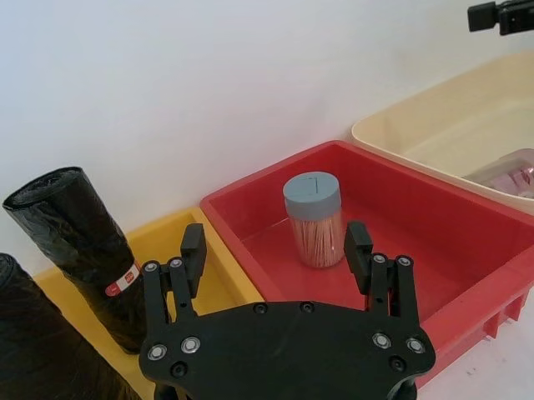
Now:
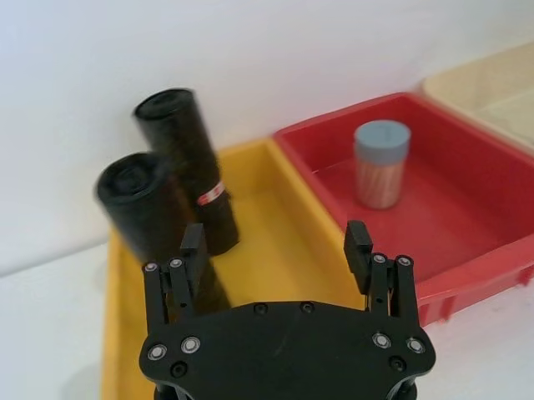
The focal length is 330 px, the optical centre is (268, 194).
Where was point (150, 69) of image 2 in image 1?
[41, 148]
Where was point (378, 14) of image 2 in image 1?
[291, 70]
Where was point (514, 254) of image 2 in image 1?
[470, 305]
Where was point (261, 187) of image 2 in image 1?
hidden
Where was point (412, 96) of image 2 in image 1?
[343, 143]
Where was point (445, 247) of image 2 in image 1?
hidden
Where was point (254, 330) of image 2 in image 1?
on the gripper
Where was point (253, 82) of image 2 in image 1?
[168, 150]
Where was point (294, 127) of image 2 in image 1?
[223, 191]
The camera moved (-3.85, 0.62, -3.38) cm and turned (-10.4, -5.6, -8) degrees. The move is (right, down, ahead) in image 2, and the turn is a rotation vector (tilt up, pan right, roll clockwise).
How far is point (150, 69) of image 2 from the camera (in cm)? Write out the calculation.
In image 1: (41, 148)
Lens distortion: small
With the camera's turn undone = (41, 148) rotated by (10.4, 5.6, 8) degrees = (88, 60)
Shift in x = 88 − 150 = -62 px
Pixels from centre = 88 − 268 = -180 px
Depth = (focal length × move right − pixels from centre × move ahead) ÷ shift = (330 × (-3.85) − (-180) × (-3.38)) ÷ (-62) = (-1270.5 − 608.4) ÷ (-62) = -1878.9 ÷ (-62) = 30.3 cm
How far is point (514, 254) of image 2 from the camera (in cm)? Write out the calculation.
In image 1: (470, 305)
Lens distortion: small
With the camera's turn undone = (470, 305) rotated by (10.4, 5.6, 8) degrees = (491, 276)
Shift in x = 491 − 514 = -23 px
Pixels from centre = 491 − 268 = 223 px
Depth = (focal length × move right − pixels from centre × move ahead) ÷ shift = (330 × (-3.85) − 223 × (-3.38)) ÷ (-23) = (-1270.5 − (-753.74)) ÷ (-23) = -516.76 ÷ (-23) = 22.5 cm
